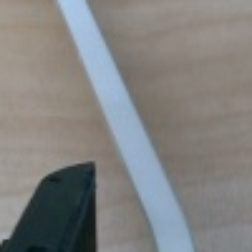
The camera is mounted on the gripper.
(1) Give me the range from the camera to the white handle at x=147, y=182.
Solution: 0.098 m
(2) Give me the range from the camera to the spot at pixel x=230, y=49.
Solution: 0.154 m
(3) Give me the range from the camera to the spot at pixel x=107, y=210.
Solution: 0.131 m
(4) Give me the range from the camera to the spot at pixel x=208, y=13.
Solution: 0.164 m
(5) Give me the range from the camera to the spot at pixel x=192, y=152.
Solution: 0.137 m
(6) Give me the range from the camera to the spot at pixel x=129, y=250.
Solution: 0.124 m
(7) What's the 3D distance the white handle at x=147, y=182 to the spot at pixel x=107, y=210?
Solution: 0.036 m
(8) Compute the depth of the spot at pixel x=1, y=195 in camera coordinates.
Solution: 0.138 m
